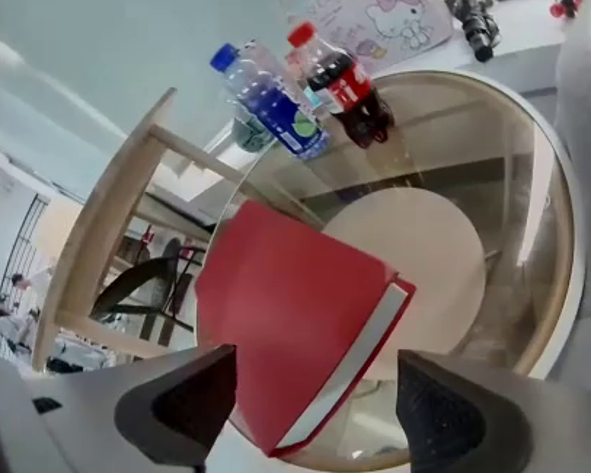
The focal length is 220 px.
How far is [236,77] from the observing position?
11.10 inches

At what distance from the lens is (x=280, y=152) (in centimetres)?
52.5

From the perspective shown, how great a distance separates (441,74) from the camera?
10.01 inches

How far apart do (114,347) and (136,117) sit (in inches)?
45.16

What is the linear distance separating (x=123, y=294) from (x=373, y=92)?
1028 mm

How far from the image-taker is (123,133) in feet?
3.662

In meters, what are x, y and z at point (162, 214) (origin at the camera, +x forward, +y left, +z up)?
(1.657, 1.077, 0.181)

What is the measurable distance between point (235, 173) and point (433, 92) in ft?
2.110

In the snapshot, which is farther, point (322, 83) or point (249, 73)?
point (249, 73)

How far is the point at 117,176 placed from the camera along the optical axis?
44.7cm

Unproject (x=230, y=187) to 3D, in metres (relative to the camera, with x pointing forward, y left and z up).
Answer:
(1.064, 0.319, 0.244)

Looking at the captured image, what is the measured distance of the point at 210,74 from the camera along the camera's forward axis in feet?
2.342

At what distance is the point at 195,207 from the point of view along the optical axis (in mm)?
1480

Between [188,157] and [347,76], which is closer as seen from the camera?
[347,76]

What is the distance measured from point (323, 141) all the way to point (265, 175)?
265mm

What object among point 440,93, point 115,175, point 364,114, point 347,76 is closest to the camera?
point 347,76

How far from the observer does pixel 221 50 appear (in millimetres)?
245

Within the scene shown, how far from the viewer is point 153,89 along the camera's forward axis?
80.8 cm

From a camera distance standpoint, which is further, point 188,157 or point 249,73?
point 188,157

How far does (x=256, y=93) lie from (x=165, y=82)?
0.816m

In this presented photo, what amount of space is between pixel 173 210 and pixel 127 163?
138.5 cm

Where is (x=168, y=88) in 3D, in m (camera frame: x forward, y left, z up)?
(0.792, 0.555, 0.640)

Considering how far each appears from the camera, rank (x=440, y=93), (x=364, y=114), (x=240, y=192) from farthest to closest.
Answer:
(x=240, y=192), (x=440, y=93), (x=364, y=114)
